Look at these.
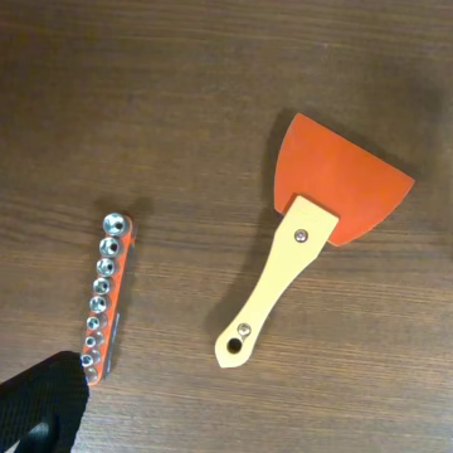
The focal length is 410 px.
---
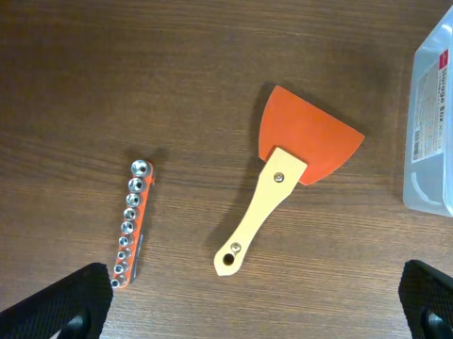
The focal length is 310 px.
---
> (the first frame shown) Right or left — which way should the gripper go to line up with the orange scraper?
right
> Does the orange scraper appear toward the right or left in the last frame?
right
